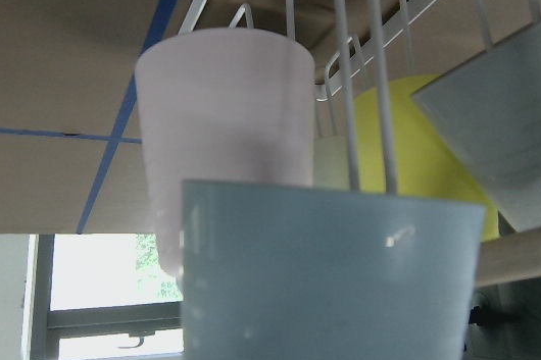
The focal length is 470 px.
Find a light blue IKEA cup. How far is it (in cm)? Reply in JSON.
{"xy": [322, 291], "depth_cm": 9.0}
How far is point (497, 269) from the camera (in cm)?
14.1
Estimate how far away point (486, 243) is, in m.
0.15
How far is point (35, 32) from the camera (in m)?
0.28
